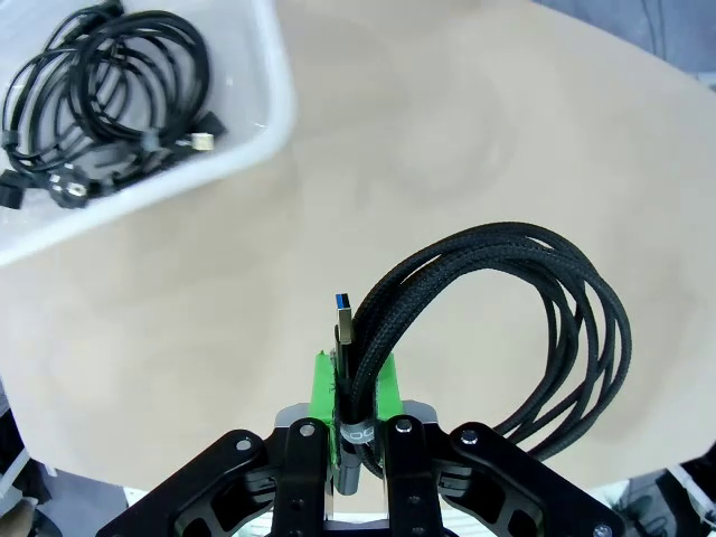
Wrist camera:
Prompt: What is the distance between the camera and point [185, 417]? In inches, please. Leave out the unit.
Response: 16

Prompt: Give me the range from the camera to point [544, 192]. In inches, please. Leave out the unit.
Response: 14

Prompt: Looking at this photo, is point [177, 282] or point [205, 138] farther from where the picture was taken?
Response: point [177, 282]

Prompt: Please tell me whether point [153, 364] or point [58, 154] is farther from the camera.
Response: point [153, 364]

